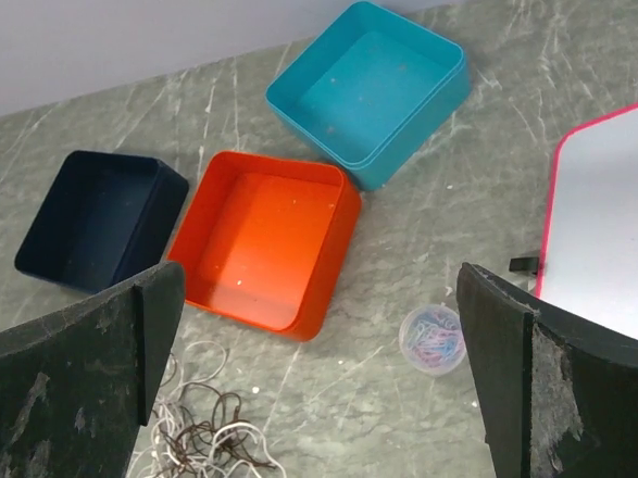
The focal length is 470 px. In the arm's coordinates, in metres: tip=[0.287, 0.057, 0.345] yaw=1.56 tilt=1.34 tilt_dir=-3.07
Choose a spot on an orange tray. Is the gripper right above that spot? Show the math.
Orange tray: pixel (260, 244)
Where the gripper would land: (450, 387)
Error right in the image ≈ -0.208 m
Error up in the image ≈ 0.167 m
Image right, in the arm's axes = (cos(yaw), sin(yaw)) = (cos(1.56), sin(1.56)) = (0.011, 1.000)
Image up, in the arm's axes = (-sin(yaw), cos(yaw)) = (-1.000, 0.011)
Move = error right × image right + error up × image up = -0.208 × (0.011, 1.000) + 0.167 × (-1.000, 0.011) = (-0.169, -0.206) m
New position = tip + move = (0.287, 0.057) + (-0.169, -0.206) = (0.118, -0.149) m
Distance to move = √((-0.169)² + (-0.206)²) = 0.266 m
Lined up (within 0.02 m)? 0.266 ≥ 0.02, so no
